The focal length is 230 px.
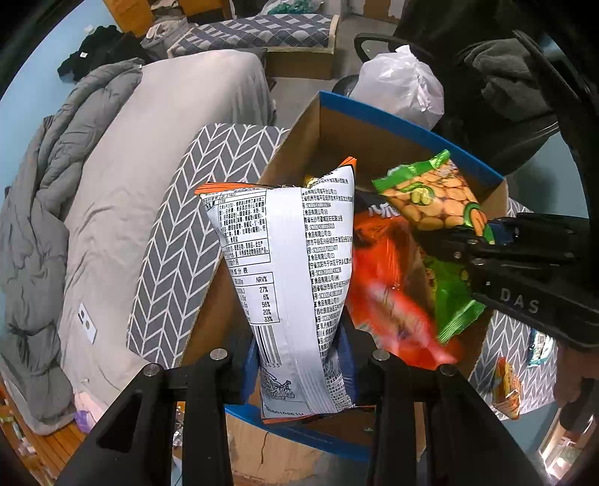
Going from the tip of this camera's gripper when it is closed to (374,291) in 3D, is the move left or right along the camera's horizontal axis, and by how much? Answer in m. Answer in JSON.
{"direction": "right", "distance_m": 0.056}

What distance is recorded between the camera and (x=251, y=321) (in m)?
0.091

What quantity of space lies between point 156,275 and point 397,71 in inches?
25.98

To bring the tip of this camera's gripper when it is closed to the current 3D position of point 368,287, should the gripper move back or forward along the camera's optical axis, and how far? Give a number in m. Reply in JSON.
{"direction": "forward", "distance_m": 0.030}

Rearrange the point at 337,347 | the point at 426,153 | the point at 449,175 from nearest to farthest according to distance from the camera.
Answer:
1. the point at 337,347
2. the point at 449,175
3. the point at 426,153

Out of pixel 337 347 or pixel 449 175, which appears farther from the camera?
pixel 449 175

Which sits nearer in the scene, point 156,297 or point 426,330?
point 426,330

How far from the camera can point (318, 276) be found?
3.45 inches

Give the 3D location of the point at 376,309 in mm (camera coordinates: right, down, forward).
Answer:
(58, 42, 160)

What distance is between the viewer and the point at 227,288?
18.9 centimetres

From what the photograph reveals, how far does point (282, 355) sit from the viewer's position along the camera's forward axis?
3.62 inches

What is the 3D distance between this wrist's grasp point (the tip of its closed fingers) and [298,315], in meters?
0.043

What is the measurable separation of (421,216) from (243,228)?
0.113 metres

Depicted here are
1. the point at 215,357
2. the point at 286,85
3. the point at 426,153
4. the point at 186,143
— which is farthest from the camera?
the point at 286,85

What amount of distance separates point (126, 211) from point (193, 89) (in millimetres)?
541

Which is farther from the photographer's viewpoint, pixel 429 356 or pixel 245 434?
pixel 245 434

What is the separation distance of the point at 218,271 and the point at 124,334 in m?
0.632

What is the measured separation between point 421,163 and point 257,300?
0.147 m

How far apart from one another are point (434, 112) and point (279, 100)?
1.032 m

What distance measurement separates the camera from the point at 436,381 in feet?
0.202

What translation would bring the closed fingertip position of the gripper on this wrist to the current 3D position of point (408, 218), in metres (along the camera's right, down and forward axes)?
(0.074, -0.058, 0.010)

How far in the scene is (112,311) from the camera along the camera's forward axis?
526 mm

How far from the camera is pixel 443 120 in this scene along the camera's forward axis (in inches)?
21.64

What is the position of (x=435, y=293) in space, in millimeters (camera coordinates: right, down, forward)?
(104, 31, 149)

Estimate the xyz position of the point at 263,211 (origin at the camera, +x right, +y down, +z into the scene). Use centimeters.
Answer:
(-1.4, -1.6, 8.8)

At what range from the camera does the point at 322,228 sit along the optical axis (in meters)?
0.088

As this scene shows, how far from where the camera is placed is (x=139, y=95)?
704 mm
